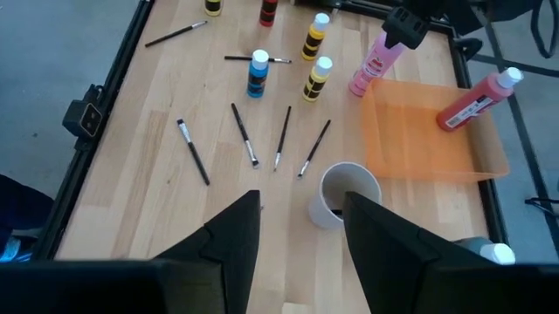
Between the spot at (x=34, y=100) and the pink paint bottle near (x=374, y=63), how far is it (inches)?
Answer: About 62.0 inches.
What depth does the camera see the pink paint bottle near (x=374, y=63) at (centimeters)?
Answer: About 52.2 centimeters.
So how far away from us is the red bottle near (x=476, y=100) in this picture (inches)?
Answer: About 20.4 inches.
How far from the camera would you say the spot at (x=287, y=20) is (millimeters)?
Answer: About 657 millimeters.
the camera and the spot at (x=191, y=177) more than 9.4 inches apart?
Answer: Yep.
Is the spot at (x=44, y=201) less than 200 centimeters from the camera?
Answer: Yep.
